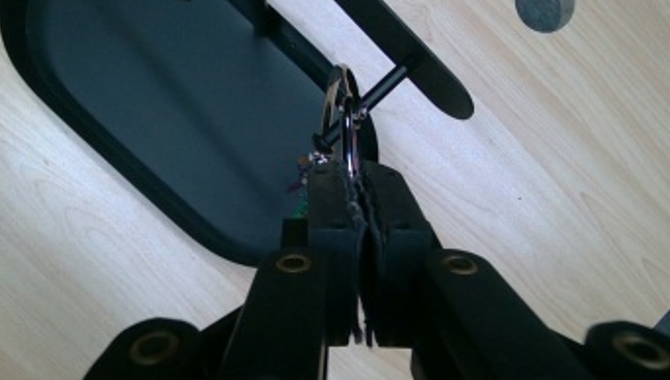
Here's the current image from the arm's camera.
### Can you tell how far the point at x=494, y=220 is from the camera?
34.3 cm

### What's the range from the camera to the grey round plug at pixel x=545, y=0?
34.3 cm

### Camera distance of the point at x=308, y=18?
32.3 cm

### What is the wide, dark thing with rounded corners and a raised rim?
It looks like a black tray.

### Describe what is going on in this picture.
A black two-fingered gripper is closed around a shiny metal ring, with a few small colourful bits hanging close by. Behind it, a dark container with a raised rim and a black stand with a bar and a rounded flat part rest on a pale table. A grey circle is visible near the top edge.

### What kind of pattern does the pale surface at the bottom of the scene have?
Light wood grain

